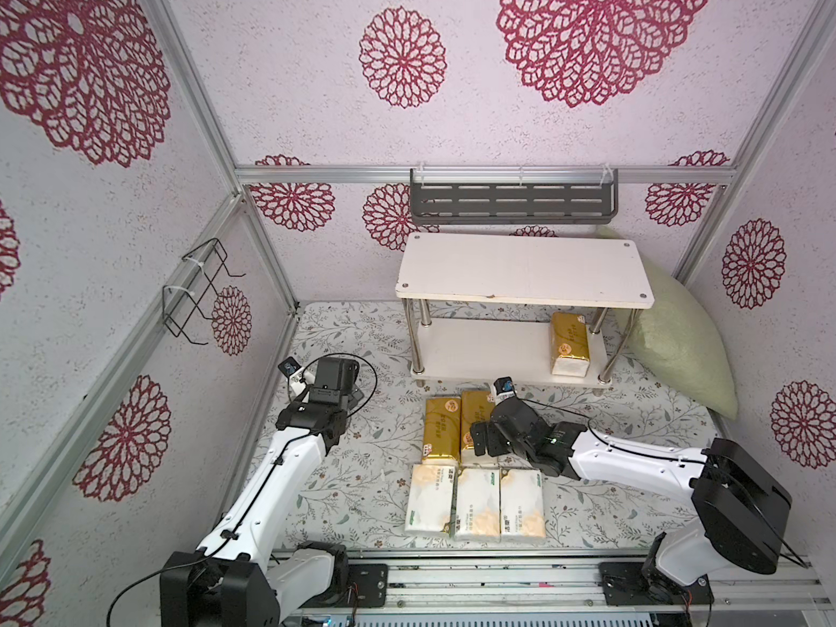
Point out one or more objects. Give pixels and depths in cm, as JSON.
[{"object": "white two-tier shelf", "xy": [609, 271], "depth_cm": 81.3}]
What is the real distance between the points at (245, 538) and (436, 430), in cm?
49.1
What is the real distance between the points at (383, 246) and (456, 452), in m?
0.611
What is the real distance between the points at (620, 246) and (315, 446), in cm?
72.4
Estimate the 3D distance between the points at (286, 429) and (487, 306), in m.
0.791
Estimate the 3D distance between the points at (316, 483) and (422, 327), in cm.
46.4
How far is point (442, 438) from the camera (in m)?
0.875
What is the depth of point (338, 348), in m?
1.134
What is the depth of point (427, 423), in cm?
90.4
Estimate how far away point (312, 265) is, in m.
1.167
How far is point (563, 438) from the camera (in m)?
0.631
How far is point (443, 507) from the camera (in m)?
0.807
